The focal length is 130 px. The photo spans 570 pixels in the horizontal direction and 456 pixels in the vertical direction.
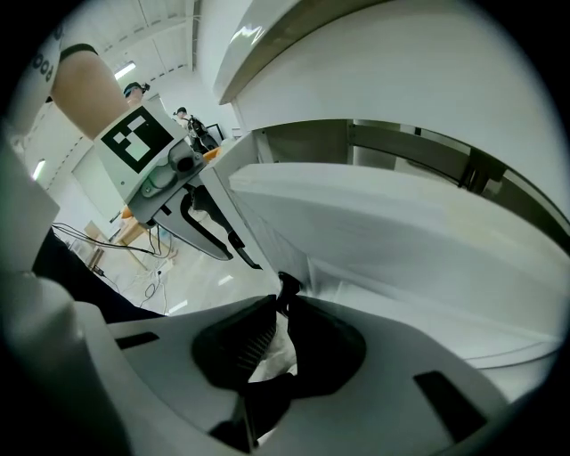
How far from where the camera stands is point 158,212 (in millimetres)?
113

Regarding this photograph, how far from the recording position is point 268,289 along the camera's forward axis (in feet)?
2.240

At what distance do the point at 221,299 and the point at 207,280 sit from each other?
0.197m

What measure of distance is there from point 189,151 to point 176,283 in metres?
1.150

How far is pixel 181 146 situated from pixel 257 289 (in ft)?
2.373

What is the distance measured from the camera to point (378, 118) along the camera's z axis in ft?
0.237

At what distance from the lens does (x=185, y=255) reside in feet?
3.412

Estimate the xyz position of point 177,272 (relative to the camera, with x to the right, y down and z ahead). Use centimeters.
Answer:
(-87.1, 35.3, 92.2)

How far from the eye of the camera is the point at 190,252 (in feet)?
3.443

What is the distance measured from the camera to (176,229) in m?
0.121

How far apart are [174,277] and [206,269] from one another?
0.354m

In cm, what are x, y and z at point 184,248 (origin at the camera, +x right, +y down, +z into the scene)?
(-93.3, 17.7, 111.1)

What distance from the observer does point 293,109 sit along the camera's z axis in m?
0.136

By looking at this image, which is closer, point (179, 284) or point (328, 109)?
point (328, 109)

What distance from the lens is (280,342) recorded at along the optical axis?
491mm

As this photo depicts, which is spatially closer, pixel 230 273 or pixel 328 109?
pixel 328 109
